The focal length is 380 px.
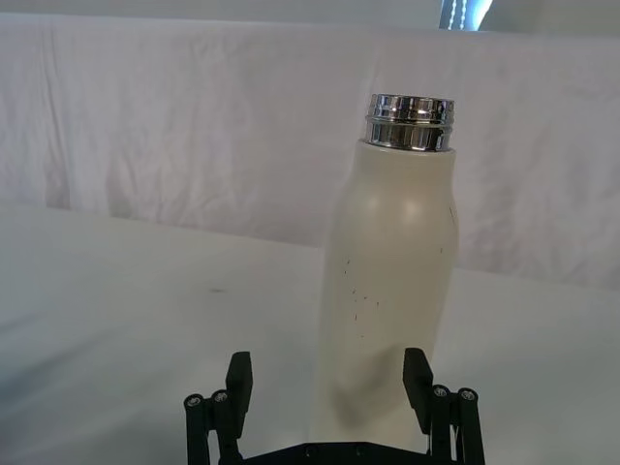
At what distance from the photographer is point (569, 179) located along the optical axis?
523mm

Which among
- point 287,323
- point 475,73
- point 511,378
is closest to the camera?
point 511,378

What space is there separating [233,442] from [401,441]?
0.121 metres

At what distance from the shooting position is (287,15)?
0.724m

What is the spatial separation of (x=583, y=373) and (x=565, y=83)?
35.9cm

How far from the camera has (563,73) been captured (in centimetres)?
48.1

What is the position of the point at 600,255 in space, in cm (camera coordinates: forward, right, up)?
(55.1, 41.9, -2.4)

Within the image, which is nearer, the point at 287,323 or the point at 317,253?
the point at 287,323

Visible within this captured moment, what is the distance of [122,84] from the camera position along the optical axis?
2.010 feet

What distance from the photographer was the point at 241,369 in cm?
15.7

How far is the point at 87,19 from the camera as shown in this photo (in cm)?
58.8

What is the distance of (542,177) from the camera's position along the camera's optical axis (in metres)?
0.529

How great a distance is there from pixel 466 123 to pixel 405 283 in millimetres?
423

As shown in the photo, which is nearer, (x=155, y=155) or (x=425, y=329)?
(x=425, y=329)

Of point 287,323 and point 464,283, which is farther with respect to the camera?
point 464,283

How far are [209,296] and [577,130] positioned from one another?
51.8 cm

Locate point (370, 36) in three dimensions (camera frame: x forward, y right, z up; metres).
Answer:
(0.509, 0.078, 0.272)

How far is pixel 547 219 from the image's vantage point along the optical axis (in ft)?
1.798

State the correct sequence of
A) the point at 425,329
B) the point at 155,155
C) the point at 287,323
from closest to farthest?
the point at 425,329, the point at 287,323, the point at 155,155

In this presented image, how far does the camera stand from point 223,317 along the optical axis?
0.403 metres

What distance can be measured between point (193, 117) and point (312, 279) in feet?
1.080

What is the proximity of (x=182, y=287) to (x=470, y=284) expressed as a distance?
0.371 metres

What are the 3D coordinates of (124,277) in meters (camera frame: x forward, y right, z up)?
(0.471, -0.234, -0.048)
